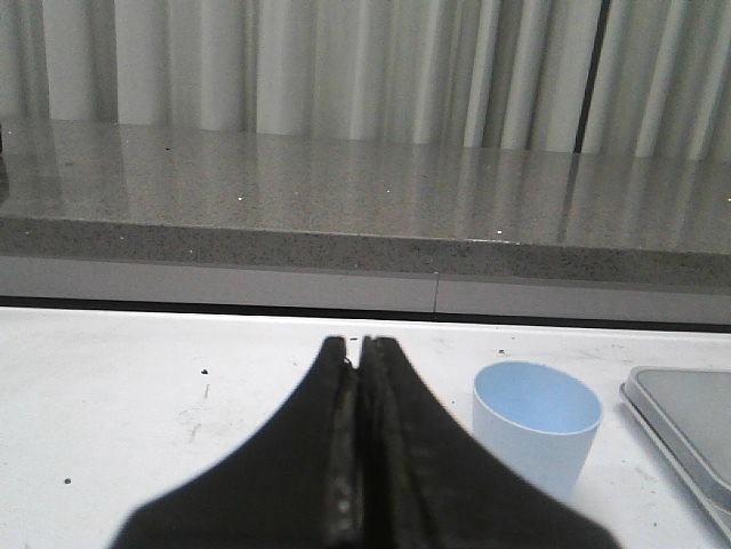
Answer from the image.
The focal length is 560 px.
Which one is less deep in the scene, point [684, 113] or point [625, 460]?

Point [625, 460].

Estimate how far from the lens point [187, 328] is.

552 millimeters from the camera.

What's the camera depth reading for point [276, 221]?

Around 594 millimeters.

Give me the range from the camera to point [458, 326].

Its depth is about 598 millimeters.

